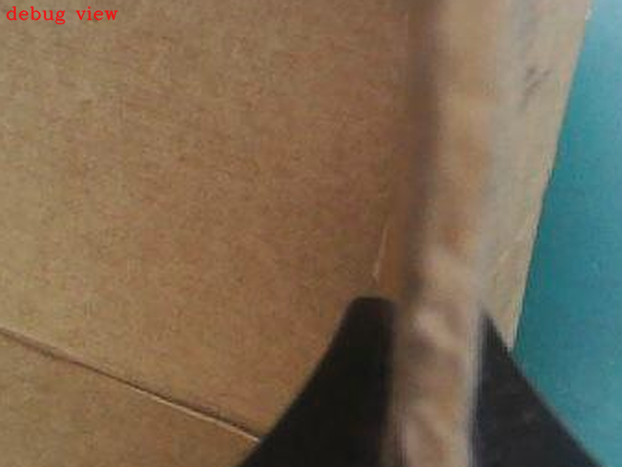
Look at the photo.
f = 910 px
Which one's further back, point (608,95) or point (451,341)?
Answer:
Point (608,95)
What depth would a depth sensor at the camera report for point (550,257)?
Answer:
315 mm
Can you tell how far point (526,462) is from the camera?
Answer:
82 mm
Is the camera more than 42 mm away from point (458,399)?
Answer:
Yes
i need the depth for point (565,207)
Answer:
313 mm
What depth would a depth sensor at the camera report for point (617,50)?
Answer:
306 mm
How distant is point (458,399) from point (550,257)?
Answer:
231 mm
